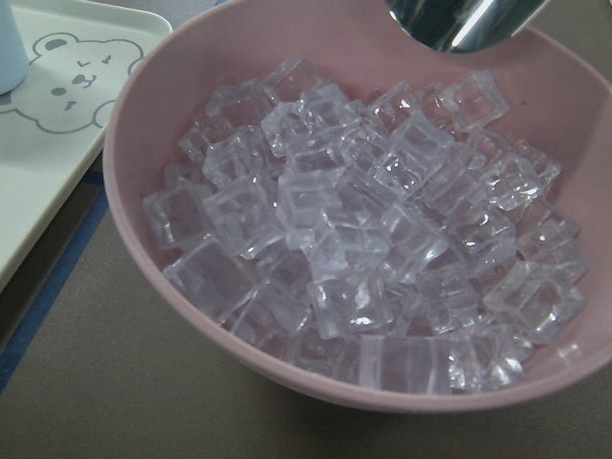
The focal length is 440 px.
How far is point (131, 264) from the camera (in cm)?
23.2
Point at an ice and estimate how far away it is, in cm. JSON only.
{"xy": [215, 281], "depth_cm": 14.9}
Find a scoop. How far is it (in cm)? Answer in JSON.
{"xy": [457, 26], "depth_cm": 20.7}
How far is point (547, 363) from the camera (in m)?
0.137
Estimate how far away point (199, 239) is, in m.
0.161
